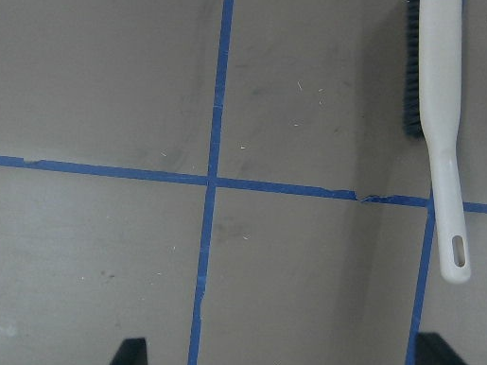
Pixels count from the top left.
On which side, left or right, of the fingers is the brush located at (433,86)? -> Right.
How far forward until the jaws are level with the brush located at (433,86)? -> About 0.260 metres.
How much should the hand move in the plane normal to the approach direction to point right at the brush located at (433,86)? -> Right: 0.159 metres; up: 0.125 metres.
